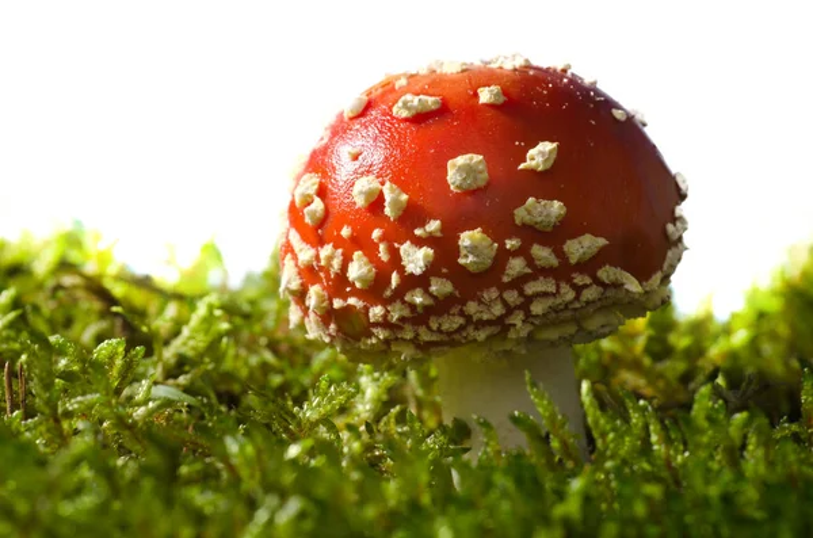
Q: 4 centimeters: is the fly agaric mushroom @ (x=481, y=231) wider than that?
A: Yes.
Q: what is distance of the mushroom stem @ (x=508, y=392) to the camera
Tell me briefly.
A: That's 18.8 centimeters.
